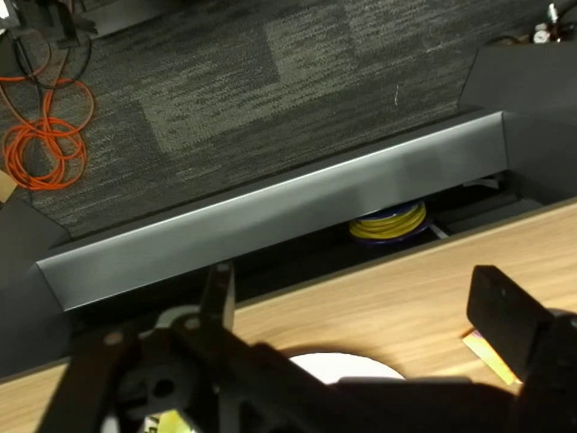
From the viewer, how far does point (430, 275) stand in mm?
370

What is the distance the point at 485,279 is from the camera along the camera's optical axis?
15.2cm

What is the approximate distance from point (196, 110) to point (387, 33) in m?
0.605

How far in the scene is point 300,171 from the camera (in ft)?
4.003

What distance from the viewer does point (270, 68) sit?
1.304m

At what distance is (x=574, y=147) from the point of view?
0.929 meters

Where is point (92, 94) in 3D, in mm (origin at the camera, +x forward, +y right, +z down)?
(1274, -576, -358)

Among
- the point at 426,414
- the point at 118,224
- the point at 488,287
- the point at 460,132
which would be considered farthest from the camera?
the point at 118,224

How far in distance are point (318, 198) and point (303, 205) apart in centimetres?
4.5

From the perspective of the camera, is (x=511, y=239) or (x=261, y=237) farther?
(x=261, y=237)

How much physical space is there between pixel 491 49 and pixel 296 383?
1406 mm

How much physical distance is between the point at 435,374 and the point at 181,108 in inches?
44.10

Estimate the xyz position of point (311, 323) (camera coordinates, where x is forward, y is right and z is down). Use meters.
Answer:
(0.371, 0.019, 0.090)

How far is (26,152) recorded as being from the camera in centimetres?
130.3

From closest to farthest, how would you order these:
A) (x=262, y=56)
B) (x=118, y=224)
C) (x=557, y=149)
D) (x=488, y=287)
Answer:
1. (x=488, y=287)
2. (x=557, y=149)
3. (x=262, y=56)
4. (x=118, y=224)

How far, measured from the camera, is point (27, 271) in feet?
3.817

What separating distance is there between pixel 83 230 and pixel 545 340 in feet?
4.906

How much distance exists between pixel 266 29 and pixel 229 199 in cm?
50.5

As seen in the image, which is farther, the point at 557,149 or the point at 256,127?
the point at 256,127

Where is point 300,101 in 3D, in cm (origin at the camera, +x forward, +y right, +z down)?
(134.7, 3.6, -35.1)

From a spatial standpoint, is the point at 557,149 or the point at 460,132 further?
the point at 460,132

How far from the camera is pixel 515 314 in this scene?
0.435 feet

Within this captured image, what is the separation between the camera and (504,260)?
1.222 feet
